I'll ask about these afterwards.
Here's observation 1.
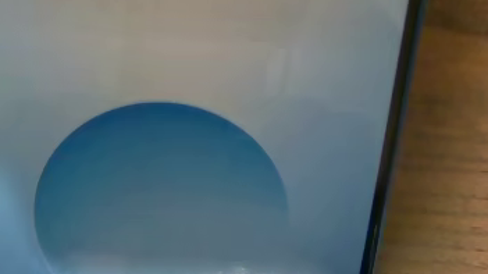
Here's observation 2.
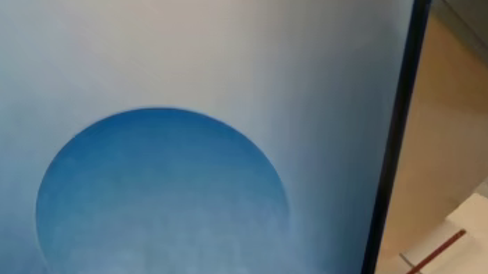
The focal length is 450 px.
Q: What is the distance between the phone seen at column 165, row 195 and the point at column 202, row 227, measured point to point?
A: Roughly 0.9 centimeters
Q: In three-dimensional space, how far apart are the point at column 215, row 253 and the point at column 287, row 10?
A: Roughly 4.3 centimeters
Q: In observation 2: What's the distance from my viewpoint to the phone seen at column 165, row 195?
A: Roughly 7.6 centimeters
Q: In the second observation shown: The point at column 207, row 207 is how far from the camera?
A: Roughly 7.8 centimeters
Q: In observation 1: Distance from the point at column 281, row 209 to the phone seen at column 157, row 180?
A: Roughly 2.2 centimeters
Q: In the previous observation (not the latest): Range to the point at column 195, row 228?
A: Roughly 7.8 centimeters
